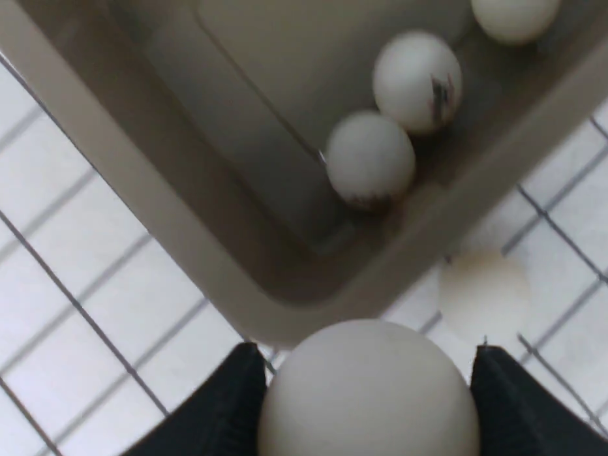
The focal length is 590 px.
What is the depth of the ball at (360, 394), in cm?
10.4
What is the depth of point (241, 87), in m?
0.277
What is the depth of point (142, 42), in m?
0.279
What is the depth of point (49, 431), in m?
0.263
